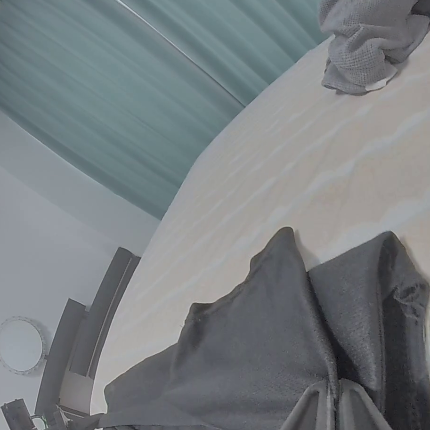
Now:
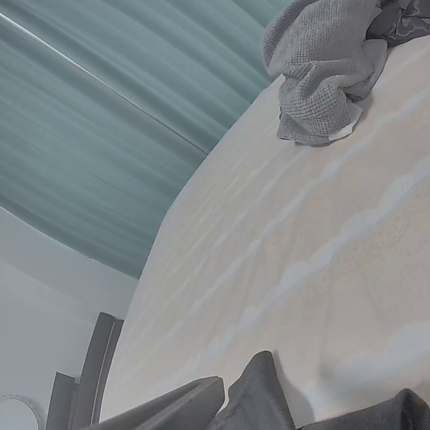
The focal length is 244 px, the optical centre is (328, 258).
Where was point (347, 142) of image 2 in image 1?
[379, 92]
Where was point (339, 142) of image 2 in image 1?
[373, 92]
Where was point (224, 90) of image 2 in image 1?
[271, 47]
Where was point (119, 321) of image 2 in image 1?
[136, 256]
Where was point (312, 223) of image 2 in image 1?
[341, 146]
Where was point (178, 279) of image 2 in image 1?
[210, 203]
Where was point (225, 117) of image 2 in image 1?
[268, 73]
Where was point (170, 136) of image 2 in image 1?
[212, 85]
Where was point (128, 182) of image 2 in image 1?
[164, 125]
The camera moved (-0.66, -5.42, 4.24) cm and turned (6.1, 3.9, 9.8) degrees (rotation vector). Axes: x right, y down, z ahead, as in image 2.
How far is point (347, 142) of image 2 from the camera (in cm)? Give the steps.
Match in image 1: (379, 92)
Lens distortion: too large to triangulate
Estimated depth: about 20.7 cm
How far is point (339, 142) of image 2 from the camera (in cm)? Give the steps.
Match in image 1: (373, 92)
Lens distortion: too large to triangulate
Estimated depth: about 21.6 cm
